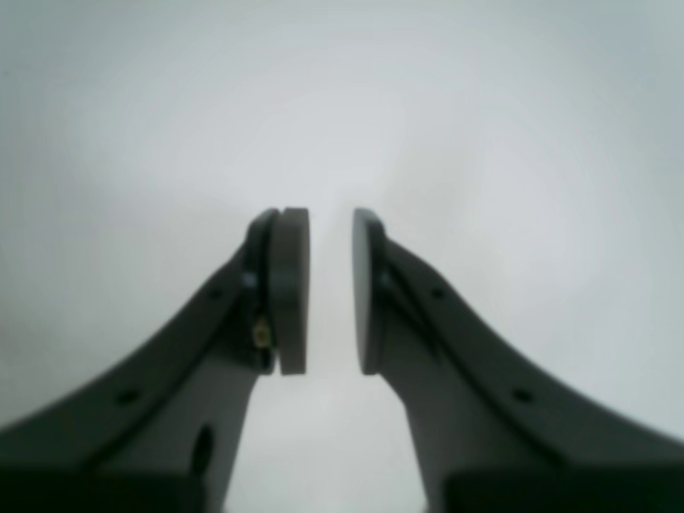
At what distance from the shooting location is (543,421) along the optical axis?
53 mm

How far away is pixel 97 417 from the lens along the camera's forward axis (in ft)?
0.17

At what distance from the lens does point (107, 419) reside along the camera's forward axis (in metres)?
0.05

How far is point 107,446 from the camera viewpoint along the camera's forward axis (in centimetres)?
4.7
